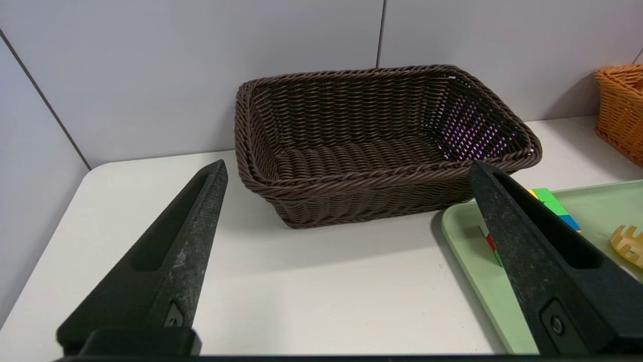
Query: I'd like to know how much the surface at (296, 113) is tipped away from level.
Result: 82°
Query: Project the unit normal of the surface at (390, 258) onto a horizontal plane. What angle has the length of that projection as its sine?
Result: 0°
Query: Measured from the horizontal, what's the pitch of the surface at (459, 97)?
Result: 76°
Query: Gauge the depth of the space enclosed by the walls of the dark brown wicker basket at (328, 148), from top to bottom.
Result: 94 mm
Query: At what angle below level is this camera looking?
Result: 43°
